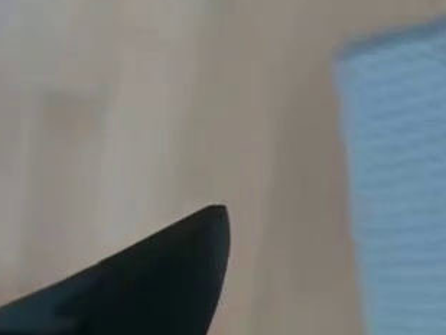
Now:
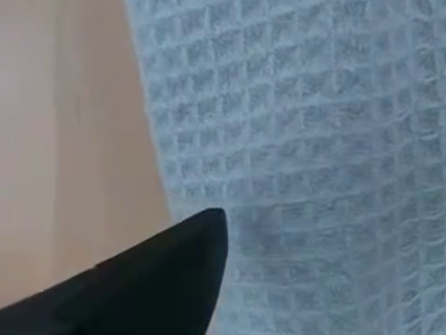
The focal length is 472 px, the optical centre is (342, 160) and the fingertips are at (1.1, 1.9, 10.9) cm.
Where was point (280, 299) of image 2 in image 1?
[440, 307]
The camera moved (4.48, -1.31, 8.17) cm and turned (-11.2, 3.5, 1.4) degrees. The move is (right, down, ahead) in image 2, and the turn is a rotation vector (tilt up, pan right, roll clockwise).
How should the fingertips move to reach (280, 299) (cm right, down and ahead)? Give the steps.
Same point in image 1: (440, 307)
Lens distortion: small
Without the rotation = (440, 307) rotated by (11.2, -3.5, -1.4) degrees = (409, 207)
Disparity in x = 409 - 280 = 129 px
Pixels from centre = 409 - 342 = 67 px
Depth = (focal length × move right - pixels from centre × move ahead) / disparity = (472 × 4.48 - 67 × 8.17) / 129 = (2114.56 - 547.39) / 129 = 1567.17 / 129 = 12.1 cm
Right of the camera = (x - centre x) × depth / focal length = (280 - 342) × 12.1 / 472 = -1.6 cm
Down from the camera = (y - centre y) × depth / focal length = (299 - 160) × 12.1 / 472 = 3.6 cm
Offset = (right, down, depth) - fingertips = (-1.6, 3.6, 12.1) - (1.1, 1.9, 10.9) = (-2.7, 1.7, 1.2) cm
Between the fingers? no
